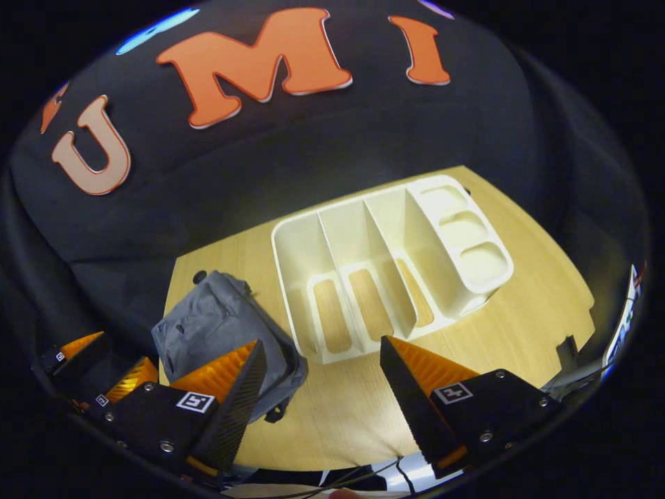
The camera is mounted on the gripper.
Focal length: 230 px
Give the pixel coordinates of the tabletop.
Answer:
(491, 326)
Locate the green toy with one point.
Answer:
I can't tell, because I don't see any green toy.
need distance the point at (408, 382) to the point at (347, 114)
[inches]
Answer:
About 22.0 inches apart.
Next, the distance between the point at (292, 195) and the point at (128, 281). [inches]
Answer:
That's roughly 30.7 inches.
